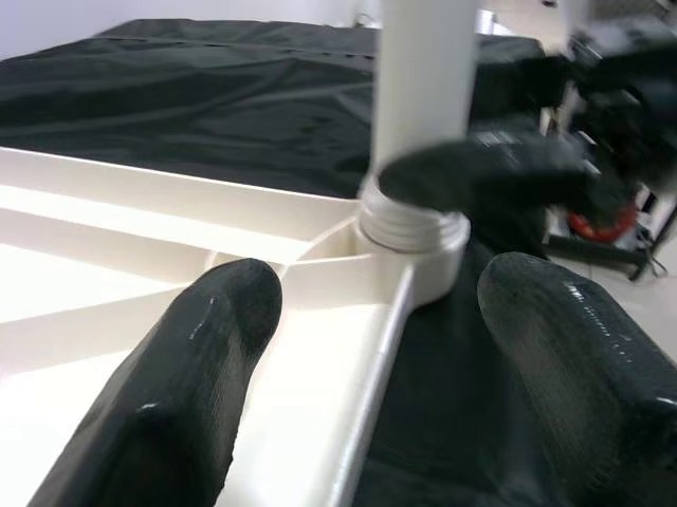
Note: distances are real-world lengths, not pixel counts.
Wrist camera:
[request] The spot at pixel (582,392) to the spot at pixel (214,440), how far?
[reply] 5.5 centimeters
[request] The spot at pixel (48,374) to the spot at pixel (101,307), how far?
[reply] 3.2 centimeters
[request] The spot at pixel (55,246) to the spot at pixel (408,269), how far?
[reply] 18.2 centimeters
